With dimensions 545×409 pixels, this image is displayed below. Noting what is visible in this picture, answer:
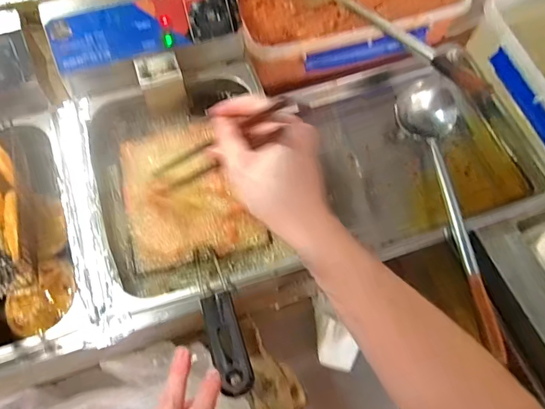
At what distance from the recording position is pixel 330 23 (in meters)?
0.782

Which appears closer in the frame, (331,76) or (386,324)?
(386,324)

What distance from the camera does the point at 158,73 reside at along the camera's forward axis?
59.5 centimetres

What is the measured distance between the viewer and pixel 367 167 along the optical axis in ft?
3.057

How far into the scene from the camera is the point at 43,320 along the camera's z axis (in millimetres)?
558

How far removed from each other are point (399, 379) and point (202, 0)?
510 mm

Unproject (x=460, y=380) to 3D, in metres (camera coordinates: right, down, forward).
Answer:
(0.143, 0.134, 0.368)

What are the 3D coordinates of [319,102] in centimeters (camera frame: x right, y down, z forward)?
(8.6, -19.4, 84.1)

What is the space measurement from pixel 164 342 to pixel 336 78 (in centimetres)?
53.8

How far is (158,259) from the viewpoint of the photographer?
57.9 centimetres

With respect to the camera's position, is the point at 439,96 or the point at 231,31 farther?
the point at 439,96

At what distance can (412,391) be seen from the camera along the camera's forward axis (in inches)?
14.99

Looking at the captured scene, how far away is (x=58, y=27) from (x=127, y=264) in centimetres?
32.4

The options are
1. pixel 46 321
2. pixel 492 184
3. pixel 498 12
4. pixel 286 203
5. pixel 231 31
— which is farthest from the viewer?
pixel 492 184

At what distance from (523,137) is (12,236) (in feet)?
2.663

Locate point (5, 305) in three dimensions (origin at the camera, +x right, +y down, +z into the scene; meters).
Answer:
(-0.340, 0.128, 0.562)

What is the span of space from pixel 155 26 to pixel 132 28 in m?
0.031

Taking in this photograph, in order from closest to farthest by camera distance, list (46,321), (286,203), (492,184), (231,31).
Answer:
(286,203), (46,321), (231,31), (492,184)

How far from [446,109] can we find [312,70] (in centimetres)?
25.1

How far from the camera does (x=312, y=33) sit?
0.774m

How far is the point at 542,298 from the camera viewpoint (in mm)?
761

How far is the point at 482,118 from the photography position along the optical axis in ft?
2.832

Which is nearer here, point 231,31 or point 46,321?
point 46,321
